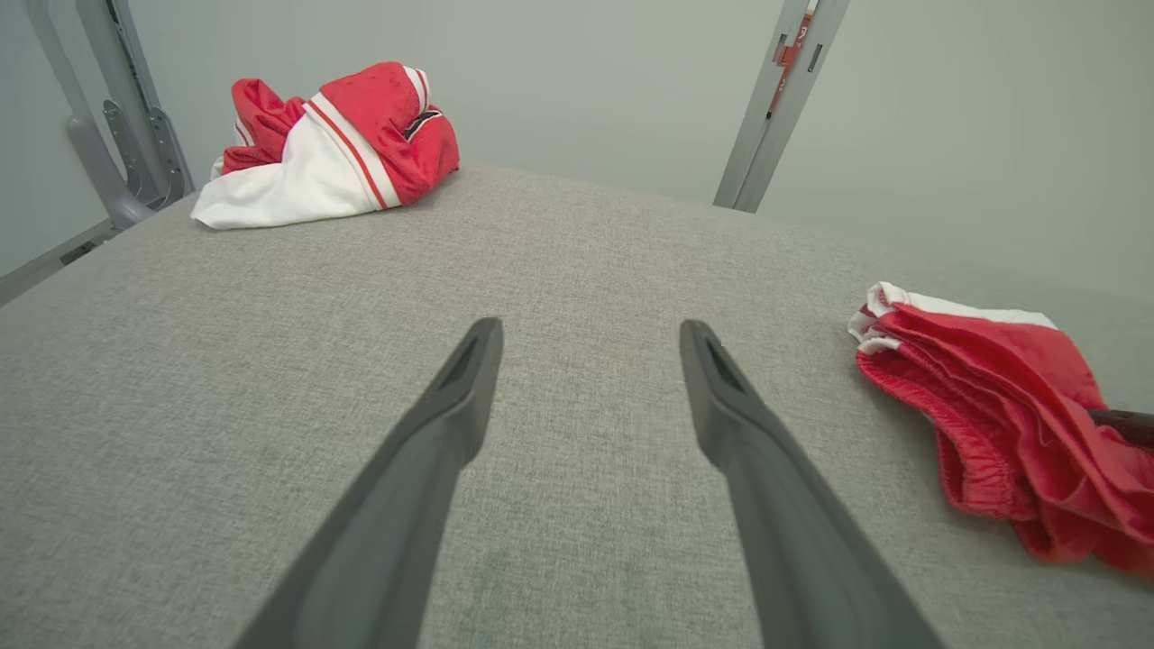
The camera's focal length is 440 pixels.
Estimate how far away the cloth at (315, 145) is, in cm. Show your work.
Physical size ≈ 17.2 cm
Opposite edges: (222, 157), (451, 129)
Apparent size = √((451 − 222)² + (157 − 129)²) = 231 px
Depth = focal length × physical size / apparent size = 440 × 17.2 / 231 = 32.8 cm
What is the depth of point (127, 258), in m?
0.252
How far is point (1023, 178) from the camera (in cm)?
64.1
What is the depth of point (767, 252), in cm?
34.6
